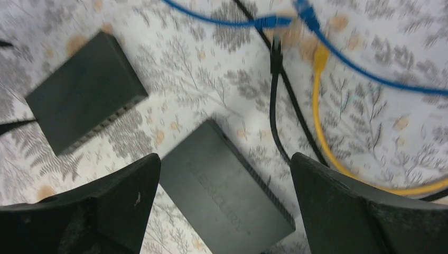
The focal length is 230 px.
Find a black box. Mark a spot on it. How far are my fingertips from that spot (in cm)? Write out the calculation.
Where the fingertips would meet: pixel (224, 157), depth ≈ 14.9 cm
Black box: pixel (235, 214), depth ≈ 26.3 cm
Forward = object depth - fingertip depth = 26.3 - 14.9 = 11.4 cm
Right of the fingertips ≈ 1.2 cm
Down from the fingertips ≈ 7.9 cm
Distance = sqrt(forward^2 + right^2 + down^2) = sqrt(11.4^2 + 1.2^2 + 7.9^2) = 13.9 cm
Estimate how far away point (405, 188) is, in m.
0.242
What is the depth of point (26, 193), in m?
0.371
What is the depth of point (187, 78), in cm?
29.1
